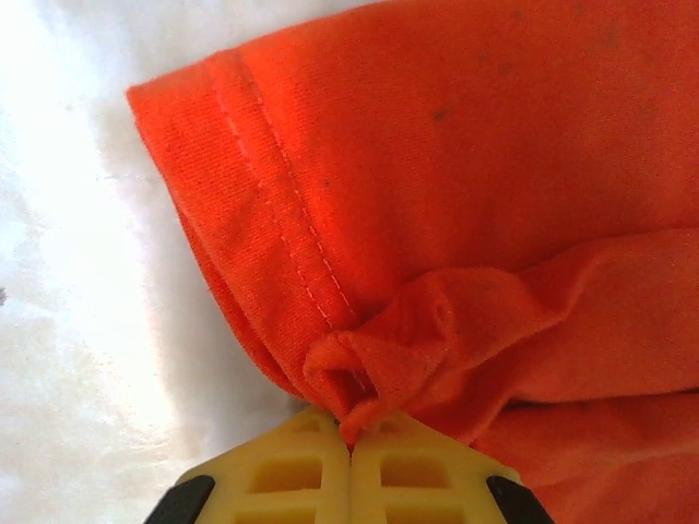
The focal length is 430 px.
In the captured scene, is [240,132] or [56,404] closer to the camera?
[240,132]

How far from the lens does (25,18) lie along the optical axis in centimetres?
7.2

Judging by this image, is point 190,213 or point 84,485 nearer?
point 190,213

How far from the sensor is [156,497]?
0.10 meters

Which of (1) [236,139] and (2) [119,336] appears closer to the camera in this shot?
(1) [236,139]

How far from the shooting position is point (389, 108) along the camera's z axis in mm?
77

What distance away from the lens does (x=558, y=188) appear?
0.09 m

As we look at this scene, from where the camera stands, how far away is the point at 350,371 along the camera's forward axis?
7.5 cm

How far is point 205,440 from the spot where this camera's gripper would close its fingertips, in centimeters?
3.6

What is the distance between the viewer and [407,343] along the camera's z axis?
7.8 cm

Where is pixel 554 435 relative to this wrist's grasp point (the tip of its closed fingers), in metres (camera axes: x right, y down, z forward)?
(0.046, 0.003, 0.003)

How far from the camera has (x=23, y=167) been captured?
0.08 meters

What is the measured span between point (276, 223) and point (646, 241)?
0.08 m

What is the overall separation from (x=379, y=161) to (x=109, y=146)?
0.05m

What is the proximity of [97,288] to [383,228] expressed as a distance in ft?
0.19

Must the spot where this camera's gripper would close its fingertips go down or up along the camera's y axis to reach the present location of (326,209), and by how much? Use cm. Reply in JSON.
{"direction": "up", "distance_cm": 4.6}

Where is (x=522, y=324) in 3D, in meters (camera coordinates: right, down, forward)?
(0.034, 0.011, 0.084)

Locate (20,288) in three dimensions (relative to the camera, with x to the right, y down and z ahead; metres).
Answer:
(-0.065, 0.004, 0.084)

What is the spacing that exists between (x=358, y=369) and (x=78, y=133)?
2.63 inches

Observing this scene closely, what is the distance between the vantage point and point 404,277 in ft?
0.28

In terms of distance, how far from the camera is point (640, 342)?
0.316 ft

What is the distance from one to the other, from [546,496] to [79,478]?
0.11m

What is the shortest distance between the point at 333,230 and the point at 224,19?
0.04 meters

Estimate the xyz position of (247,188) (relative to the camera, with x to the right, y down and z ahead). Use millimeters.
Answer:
(-17, -13, 71)

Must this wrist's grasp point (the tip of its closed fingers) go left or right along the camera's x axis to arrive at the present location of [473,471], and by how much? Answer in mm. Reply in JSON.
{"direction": "right", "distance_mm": 18}
